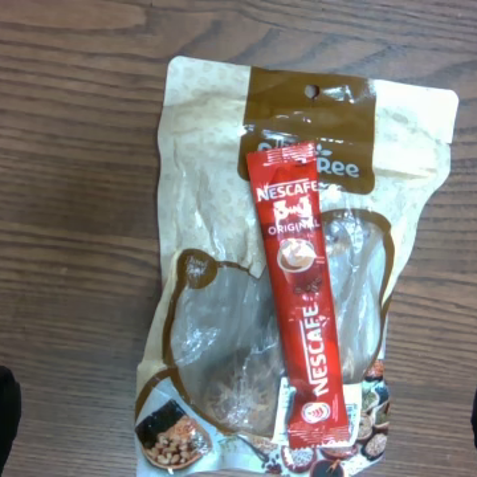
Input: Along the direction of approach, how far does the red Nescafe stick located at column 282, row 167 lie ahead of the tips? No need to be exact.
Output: Roughly 13 cm.
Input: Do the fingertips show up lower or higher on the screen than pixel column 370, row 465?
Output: Higher.
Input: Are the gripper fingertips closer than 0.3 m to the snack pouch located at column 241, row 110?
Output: yes
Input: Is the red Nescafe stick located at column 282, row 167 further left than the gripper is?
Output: no
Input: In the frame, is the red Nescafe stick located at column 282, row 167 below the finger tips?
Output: No.
